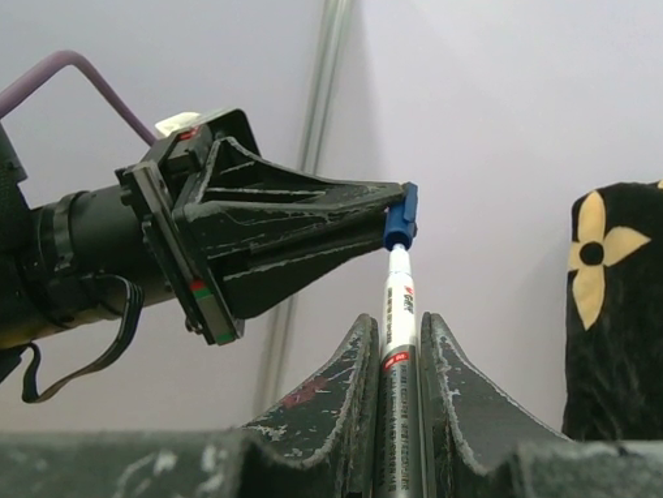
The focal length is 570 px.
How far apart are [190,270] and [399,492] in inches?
5.96

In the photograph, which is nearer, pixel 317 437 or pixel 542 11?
pixel 317 437

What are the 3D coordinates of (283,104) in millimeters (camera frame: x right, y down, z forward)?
(-75, -234, 939)

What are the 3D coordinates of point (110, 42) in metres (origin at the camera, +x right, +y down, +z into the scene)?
(-0.258, -0.245, 0.710)

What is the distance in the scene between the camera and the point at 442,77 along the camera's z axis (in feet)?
2.795

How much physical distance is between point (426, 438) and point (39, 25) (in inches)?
27.11

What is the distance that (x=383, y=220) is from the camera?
0.736 feet

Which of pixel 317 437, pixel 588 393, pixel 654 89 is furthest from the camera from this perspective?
pixel 654 89

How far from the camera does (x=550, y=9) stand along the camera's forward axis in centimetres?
75.4

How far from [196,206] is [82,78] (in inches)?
21.53

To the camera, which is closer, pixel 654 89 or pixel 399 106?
pixel 654 89

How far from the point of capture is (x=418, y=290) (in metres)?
0.865

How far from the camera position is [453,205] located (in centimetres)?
83.3

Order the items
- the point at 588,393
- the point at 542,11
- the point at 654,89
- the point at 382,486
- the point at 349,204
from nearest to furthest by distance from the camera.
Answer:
the point at 382,486
the point at 349,204
the point at 588,393
the point at 654,89
the point at 542,11

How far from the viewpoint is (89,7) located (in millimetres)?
685

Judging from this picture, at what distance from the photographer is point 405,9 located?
2.940 ft

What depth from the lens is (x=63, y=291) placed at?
25.4 cm

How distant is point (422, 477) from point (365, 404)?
0.068 ft

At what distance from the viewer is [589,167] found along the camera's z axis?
0.714 meters

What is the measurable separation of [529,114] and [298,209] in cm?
64.5

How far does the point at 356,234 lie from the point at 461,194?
2.072 ft

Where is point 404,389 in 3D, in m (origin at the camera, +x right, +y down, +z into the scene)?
(0.016, 0.030, 0.119)

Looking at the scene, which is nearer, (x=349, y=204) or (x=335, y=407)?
(x=335, y=407)
